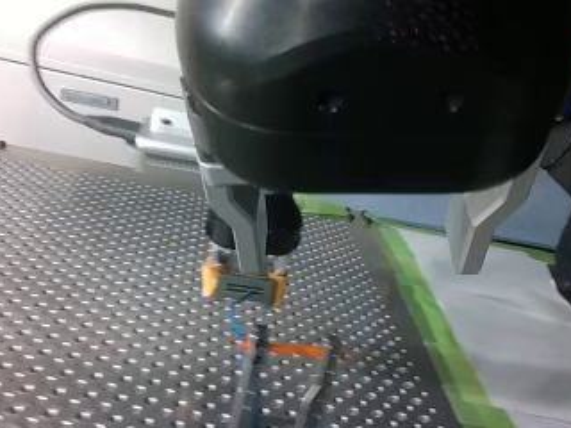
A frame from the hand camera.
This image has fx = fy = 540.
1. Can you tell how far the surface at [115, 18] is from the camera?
121.9 centimeters
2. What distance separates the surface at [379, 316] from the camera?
56.2 centimeters
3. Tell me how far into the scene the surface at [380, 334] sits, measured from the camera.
52.9 centimeters
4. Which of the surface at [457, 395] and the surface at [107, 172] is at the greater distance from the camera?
The surface at [107, 172]
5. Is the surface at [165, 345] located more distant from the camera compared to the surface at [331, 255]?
No
